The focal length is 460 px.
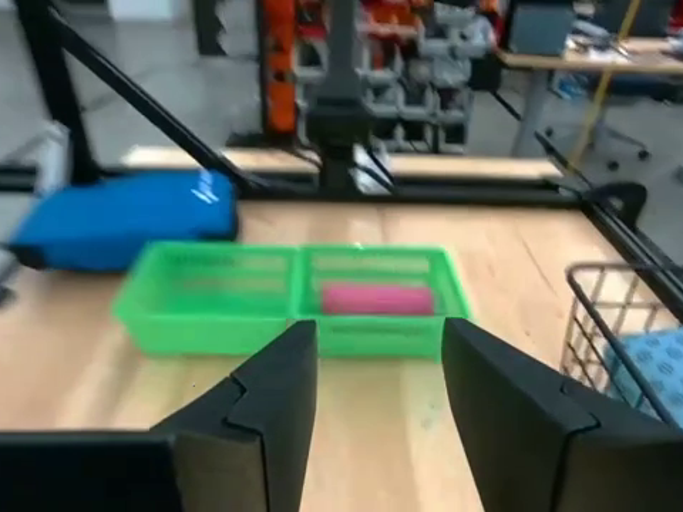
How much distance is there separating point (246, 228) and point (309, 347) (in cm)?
52.8

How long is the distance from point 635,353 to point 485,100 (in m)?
3.705

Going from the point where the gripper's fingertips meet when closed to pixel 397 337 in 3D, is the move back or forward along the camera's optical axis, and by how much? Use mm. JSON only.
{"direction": "forward", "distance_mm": 287}

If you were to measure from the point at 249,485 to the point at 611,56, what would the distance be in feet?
7.955

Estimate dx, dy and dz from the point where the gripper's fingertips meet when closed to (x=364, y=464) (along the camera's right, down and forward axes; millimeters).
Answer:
(8, 134, 225)

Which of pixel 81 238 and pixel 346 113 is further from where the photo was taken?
pixel 346 113

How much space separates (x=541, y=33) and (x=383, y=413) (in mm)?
2025

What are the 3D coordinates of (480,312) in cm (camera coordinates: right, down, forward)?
(14.4, 5.8, 47.8)

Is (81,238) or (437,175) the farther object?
(437,175)

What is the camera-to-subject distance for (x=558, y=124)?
3.224 metres

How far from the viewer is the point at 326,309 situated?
0.441 meters

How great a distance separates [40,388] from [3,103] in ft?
12.236

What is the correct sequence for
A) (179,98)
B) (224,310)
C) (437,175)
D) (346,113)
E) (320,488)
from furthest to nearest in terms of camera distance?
(179,98) > (437,175) > (346,113) > (224,310) > (320,488)

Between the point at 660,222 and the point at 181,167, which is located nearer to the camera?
the point at 181,167

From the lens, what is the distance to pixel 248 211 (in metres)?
0.634

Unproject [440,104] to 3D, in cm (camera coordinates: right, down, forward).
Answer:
(46.8, -71.9, 218.1)

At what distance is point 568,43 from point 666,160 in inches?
56.04

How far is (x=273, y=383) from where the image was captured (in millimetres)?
71

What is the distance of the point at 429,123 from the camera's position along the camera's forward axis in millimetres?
2206

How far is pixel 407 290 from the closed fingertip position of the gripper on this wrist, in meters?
0.355

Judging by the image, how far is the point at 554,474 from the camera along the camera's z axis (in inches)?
2.42

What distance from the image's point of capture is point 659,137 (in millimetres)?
3328

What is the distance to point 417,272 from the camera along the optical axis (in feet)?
1.564

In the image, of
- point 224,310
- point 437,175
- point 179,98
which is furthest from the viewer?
point 179,98

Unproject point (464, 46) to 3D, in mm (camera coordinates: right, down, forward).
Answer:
(522, -892, 1952)

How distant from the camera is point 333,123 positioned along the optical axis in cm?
58.9

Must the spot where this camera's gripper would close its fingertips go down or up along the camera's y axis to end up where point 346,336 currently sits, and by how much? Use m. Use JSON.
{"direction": "down", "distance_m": 0.050}
